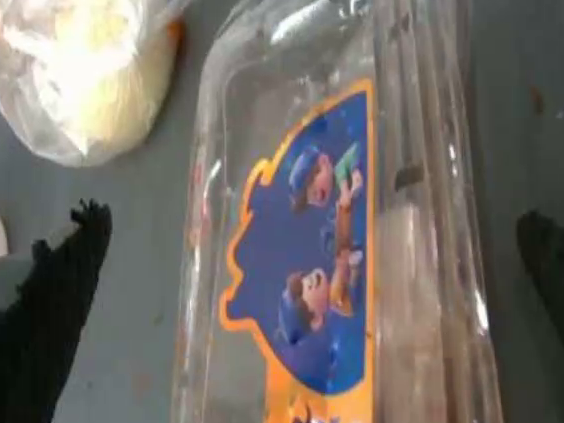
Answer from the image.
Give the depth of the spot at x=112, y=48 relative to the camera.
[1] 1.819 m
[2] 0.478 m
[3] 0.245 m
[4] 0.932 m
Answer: [3] 0.245 m
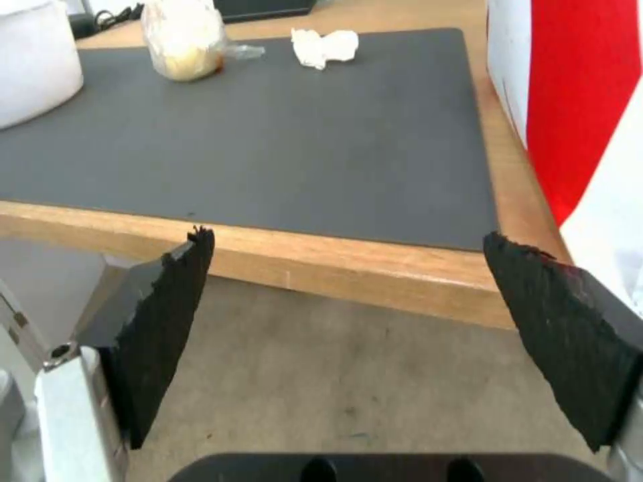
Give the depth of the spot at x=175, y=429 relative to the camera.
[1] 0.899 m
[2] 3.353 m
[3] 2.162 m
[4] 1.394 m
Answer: [1] 0.899 m
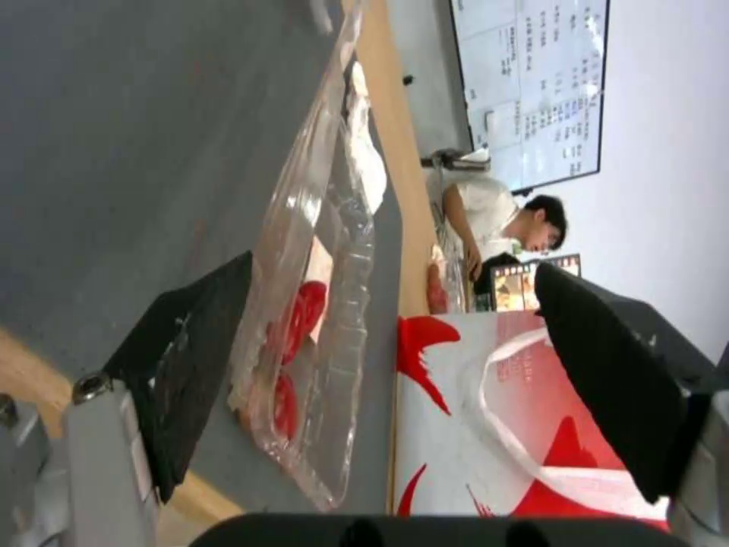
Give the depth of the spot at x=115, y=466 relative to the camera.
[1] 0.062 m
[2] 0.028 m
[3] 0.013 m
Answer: [1] 0.062 m
